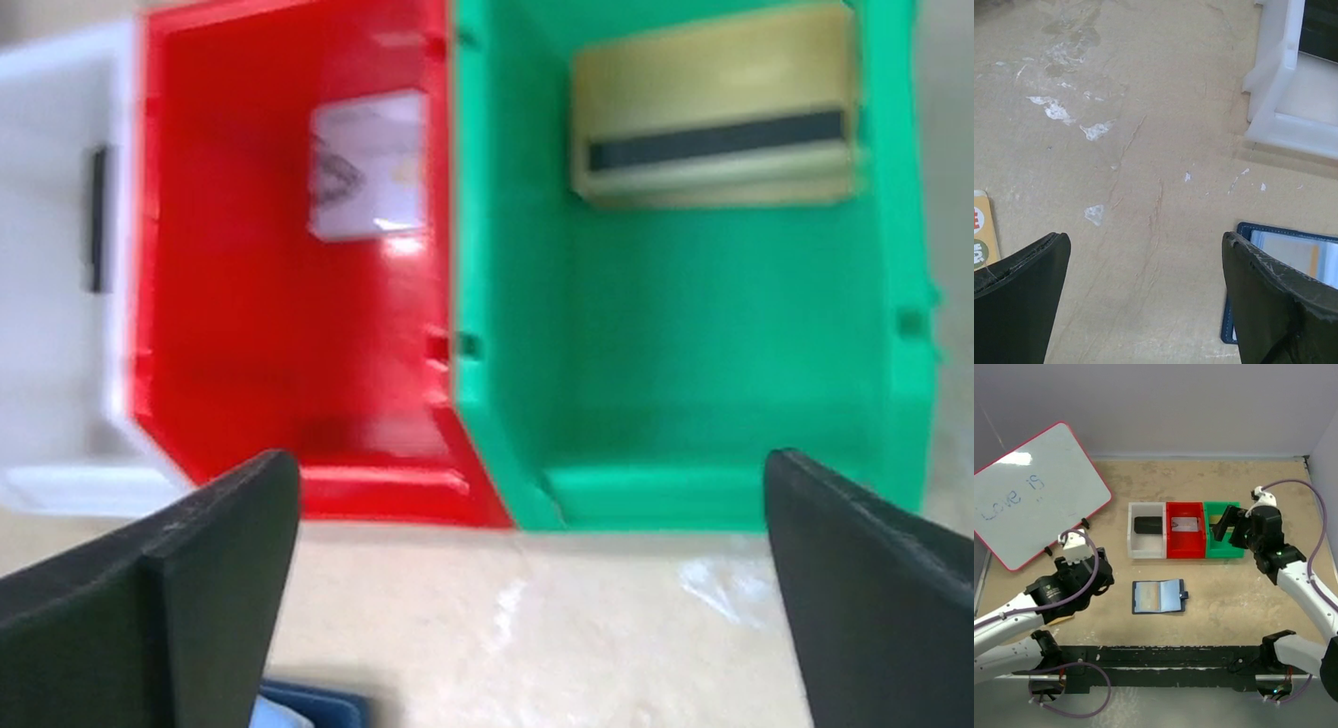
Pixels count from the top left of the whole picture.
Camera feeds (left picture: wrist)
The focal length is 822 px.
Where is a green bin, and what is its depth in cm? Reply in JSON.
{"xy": [707, 407], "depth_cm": 28.0}
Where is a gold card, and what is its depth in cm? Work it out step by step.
Position in the image: (718, 102)
Opposite edges: (713, 19), (716, 208)
Size in pixels = √((716 - 713)² + (208 - 19)²) = 189 px
True size ≈ 6.1 cm
Distance = focal length · true size / size in pixels = 822 · 6.1 / 189 = 26.5 cm
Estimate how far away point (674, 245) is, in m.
0.287
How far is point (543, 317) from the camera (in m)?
0.267
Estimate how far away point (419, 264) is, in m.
0.323
